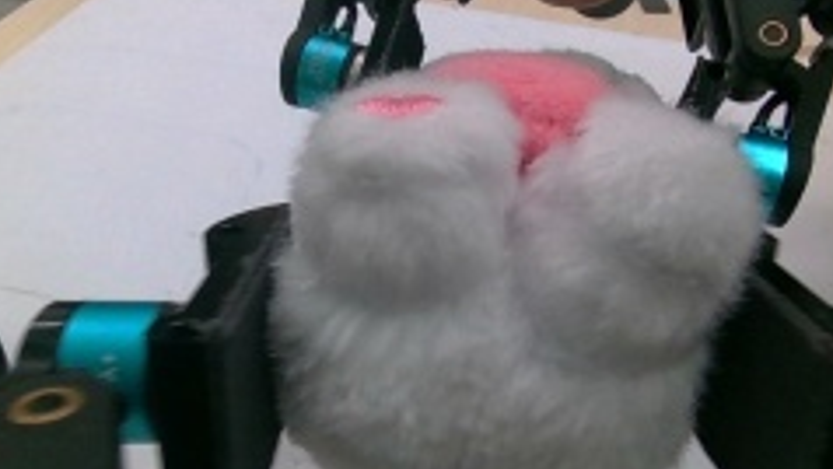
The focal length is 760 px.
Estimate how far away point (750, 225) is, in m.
0.074
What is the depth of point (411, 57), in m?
0.153
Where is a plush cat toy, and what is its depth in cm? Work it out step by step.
Position in the image: (526, 211)
Endpoints: (296, 224), (706, 366)
Apparent span = √((706 − 296)² + (366 − 224)²) = 434 px
Actual span ≈ 4.6 cm
Depth = focal length × actual span ÷ apparent span = 760 × 4.6 ÷ 434 = 8.1 cm
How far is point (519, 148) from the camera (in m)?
0.077
